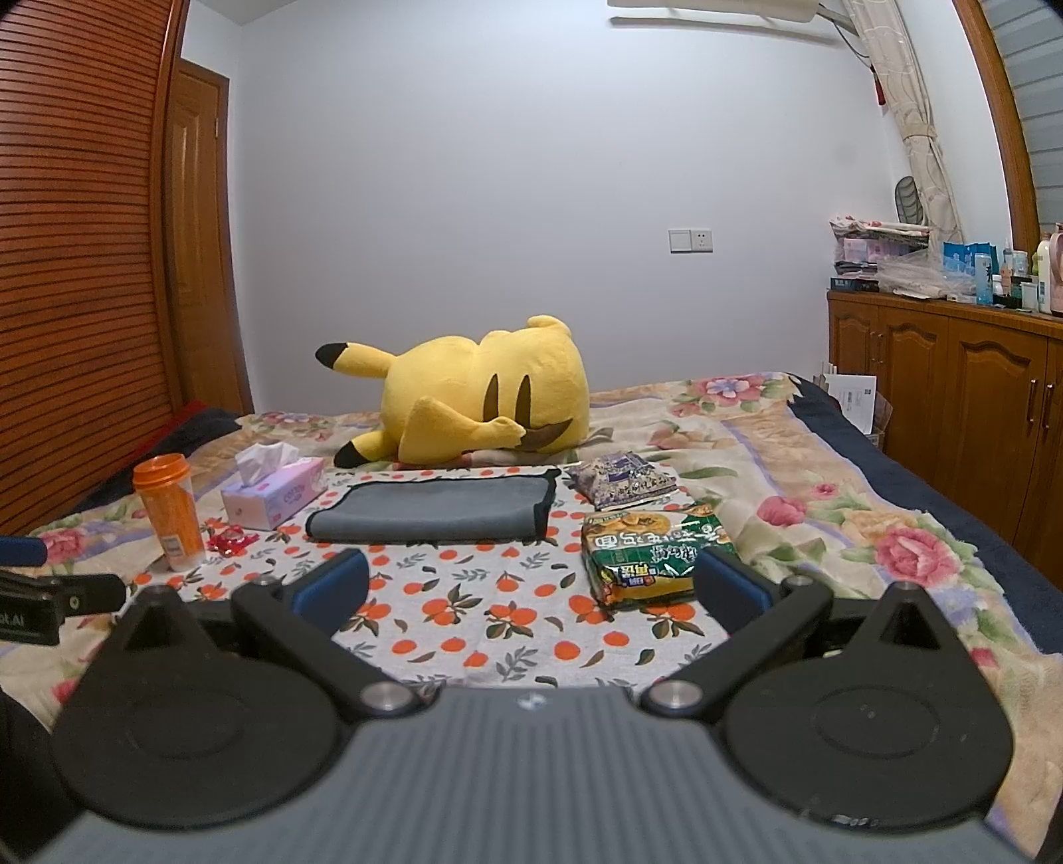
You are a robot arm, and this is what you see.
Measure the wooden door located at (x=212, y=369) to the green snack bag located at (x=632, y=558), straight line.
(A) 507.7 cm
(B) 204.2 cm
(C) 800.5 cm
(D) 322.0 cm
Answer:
(B) 204.2 cm
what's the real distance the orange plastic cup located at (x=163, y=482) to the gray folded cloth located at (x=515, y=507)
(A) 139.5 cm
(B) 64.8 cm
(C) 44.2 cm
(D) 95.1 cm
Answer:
(C) 44.2 cm
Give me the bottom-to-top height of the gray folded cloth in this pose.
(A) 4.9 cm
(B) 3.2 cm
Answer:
(B) 3.2 cm
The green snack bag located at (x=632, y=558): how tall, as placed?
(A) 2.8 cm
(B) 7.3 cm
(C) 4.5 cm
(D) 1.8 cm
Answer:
(C) 4.5 cm
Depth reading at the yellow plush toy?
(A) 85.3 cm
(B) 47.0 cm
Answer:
(A) 85.3 cm
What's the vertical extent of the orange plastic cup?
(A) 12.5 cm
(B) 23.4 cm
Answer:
(A) 12.5 cm
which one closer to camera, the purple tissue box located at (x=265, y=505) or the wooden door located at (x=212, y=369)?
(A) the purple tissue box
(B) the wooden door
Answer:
(A) the purple tissue box
